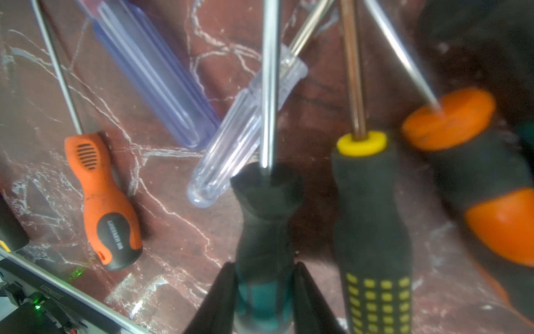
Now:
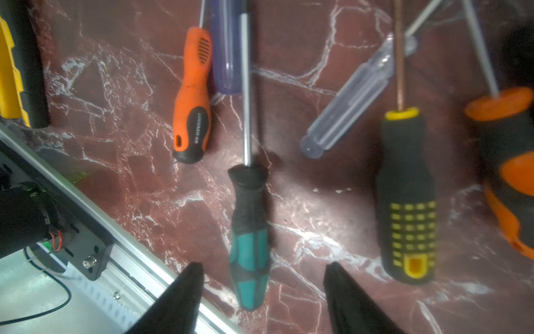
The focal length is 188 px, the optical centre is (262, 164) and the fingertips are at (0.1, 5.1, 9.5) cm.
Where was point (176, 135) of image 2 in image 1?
[96, 250]
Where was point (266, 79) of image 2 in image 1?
[163, 158]
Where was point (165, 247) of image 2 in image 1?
[160, 327]
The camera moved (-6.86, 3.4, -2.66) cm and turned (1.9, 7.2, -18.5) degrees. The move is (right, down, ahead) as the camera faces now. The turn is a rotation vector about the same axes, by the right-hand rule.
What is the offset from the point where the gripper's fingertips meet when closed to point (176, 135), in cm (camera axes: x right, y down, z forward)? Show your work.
Same point in image 1: (96, 250)
Lens distortion: small
With the camera's turn undone = (96, 250) rotated by (-1.9, -7.2, 18.5) degrees = (22, 200)
Parallax in x = 22 - 176 = -154 px
Pixels from centre = 22 - 262 = -240 px
Depth = (focal length * move right - pixels from centre * move ahead) / parallax = (188 * (-6.86) - (-240) * (-2.66)) / (-154) = (-1289.68 - 638.4) / (-154) = -1928.08 / (-154) = 12.5 cm
Right of the camera = (x - centre x) * depth / focal length = (176 - 262) * 12.5 / 188 = -5.7 cm
Down from the camera = (y - centre y) * depth / focal length = (135 - 164) * 12.5 / 188 = -1.9 cm
Offset = (right, down, depth) - fingertips = (-5.7, -1.9, 12.5) - (0.1, 5.1, 9.5) = (-5.8, -7.0, 3.0) cm
Between the fingers? no
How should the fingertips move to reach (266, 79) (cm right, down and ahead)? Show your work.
Same point in image 1: (163, 158)
Lens distortion: small
With the camera's turn undone = (163, 158) rotated by (-1.9, -7.2, 18.5) degrees = (138, 127)
Parallax in x = 138 - 266 = -128 px
Pixels from centre = 138 - 262 = -124 px
Depth = (focal length * move right - pixels from centre * move ahead) / parallax = (188 * (-6.86) - (-124) * (-2.66)) / (-128) = (-1289.68 - 329.84) / (-128) = -1619.52 / (-128) = 12.7 cm
Right of the camera ~ 0.2 cm
Down from the camera ~ -5.4 cm
Offset = (right, down, depth) - fingertips = (0.2, -5.4, 12.7) - (0.1, 5.1, 9.5) = (0.1, -10.5, 3.2) cm
Between the fingers? no
